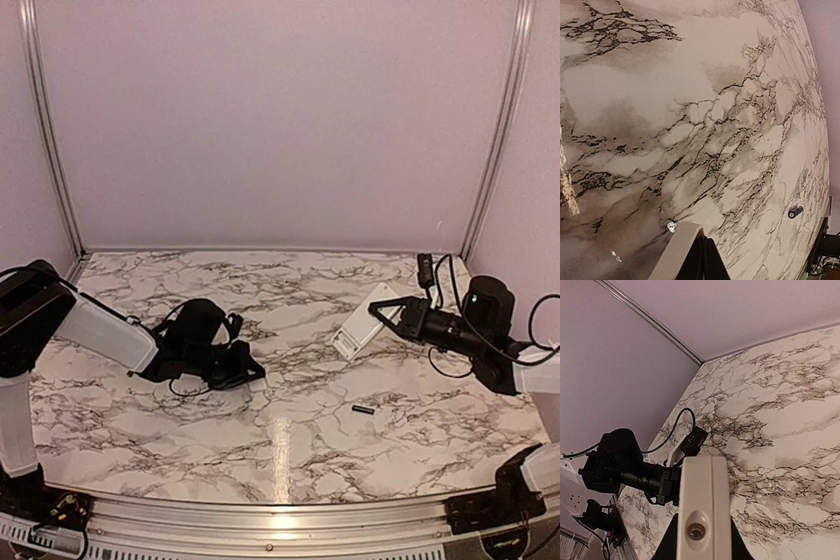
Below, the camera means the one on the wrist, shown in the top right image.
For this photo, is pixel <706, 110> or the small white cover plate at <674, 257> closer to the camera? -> the small white cover plate at <674, 257>
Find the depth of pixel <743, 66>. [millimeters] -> 165 mm
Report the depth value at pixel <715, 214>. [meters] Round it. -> 0.13 m
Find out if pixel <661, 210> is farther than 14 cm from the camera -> no
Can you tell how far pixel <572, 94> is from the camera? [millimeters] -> 69 mm
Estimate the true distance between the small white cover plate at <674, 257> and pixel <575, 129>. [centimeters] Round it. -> 7 cm
